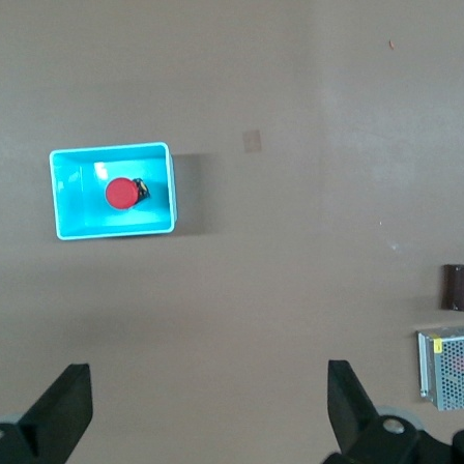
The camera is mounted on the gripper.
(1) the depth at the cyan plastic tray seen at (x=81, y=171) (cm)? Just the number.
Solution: 54.5
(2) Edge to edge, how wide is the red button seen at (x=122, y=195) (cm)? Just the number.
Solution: 3.8
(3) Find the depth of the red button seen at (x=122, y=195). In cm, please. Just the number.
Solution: 47.4
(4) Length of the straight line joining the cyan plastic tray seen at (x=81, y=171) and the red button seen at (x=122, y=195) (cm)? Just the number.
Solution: 11.1
